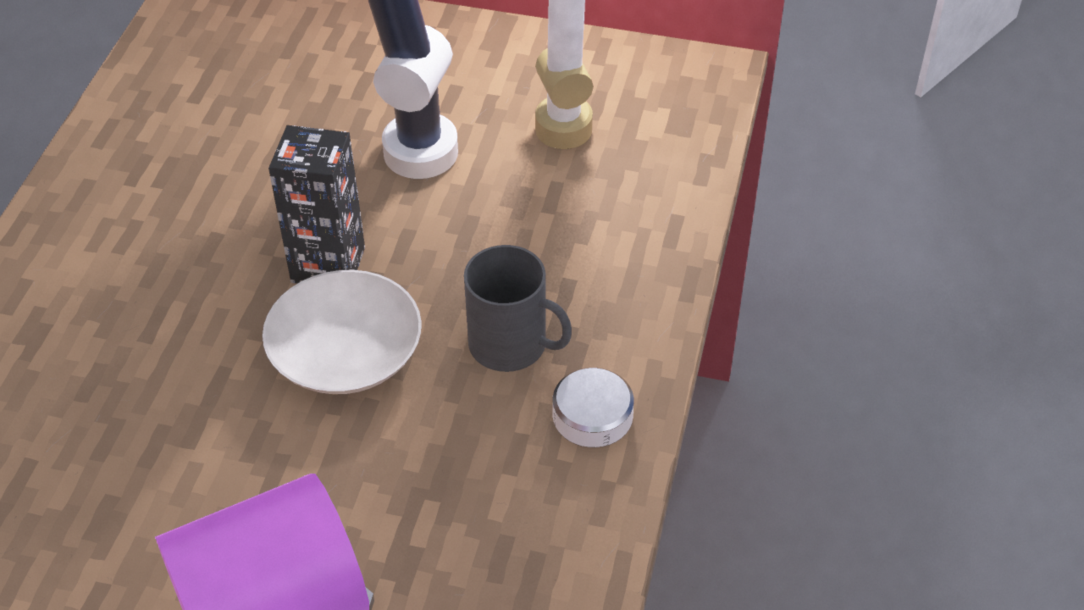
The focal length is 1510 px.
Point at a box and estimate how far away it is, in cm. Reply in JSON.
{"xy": [317, 202], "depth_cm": 161.5}
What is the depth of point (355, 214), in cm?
169.5
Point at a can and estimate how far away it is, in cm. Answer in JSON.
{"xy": [593, 407], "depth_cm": 156.4}
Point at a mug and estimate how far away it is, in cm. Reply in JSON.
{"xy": [512, 324], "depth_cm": 158.1}
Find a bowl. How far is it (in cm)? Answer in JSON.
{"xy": [342, 331], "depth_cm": 167.3}
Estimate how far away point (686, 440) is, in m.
2.440
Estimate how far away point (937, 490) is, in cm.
237.6
